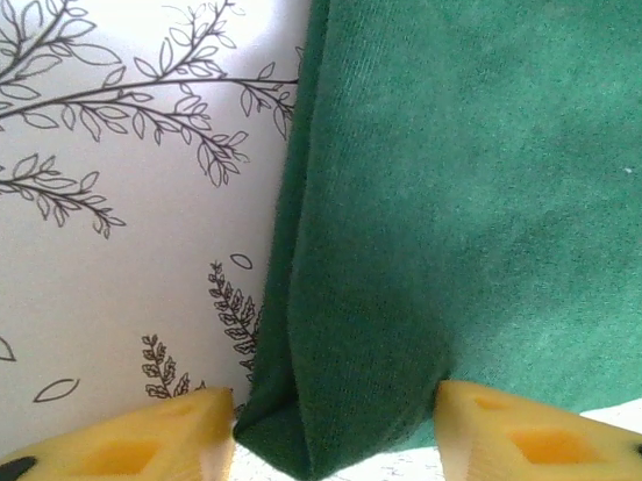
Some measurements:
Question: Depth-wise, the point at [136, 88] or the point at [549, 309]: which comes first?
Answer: the point at [136, 88]

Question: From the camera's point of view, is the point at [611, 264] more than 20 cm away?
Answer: no

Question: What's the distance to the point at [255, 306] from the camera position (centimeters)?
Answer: 9.5 cm

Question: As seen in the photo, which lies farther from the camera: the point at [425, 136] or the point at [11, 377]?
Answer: the point at [425, 136]

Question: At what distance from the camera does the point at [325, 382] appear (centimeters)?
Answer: 9.4 cm

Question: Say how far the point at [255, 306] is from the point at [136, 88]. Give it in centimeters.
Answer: 4.7 cm

